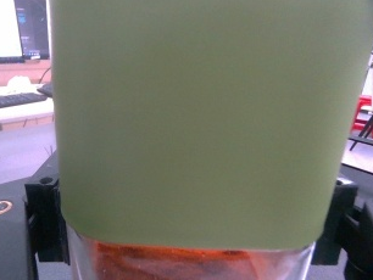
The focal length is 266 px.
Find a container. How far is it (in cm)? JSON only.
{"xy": [209, 110], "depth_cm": 5.4}
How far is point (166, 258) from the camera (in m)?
0.065
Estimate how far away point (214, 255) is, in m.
0.065
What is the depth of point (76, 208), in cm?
6.5
